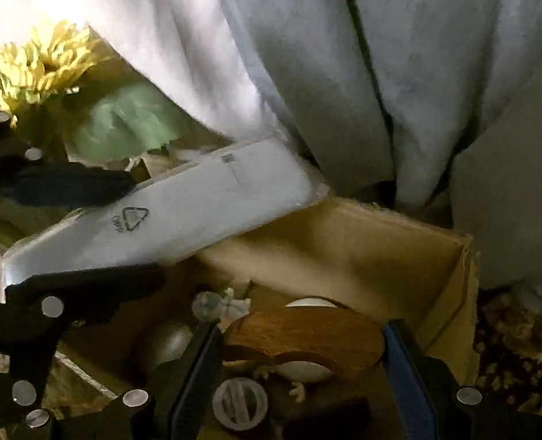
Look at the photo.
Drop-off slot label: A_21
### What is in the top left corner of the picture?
Yellow flowers with green leaves are in the top left corner.

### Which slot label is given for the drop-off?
The drop-off slot label is A_21.

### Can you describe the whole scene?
An open tan box holding several small items, some of them white and rounded, sits in front of draped grey and white fabric. Black gripper parts reach in from the left and bottom, and a long pale object with a triangular mark lies between the jaws on the left. Yellow flowers with green leaves are in the upper left corner.

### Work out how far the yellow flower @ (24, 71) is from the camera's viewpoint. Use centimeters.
Depth: 18.7 centimetres.

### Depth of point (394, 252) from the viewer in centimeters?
I'd say 20.7 centimetres.

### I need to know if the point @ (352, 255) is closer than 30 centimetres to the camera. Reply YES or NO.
YES

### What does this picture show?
It shows a close-up from a gripper-mounted camera of an open box holding small items, with a long pale object held in black gripper jaws and grey fabric behind.

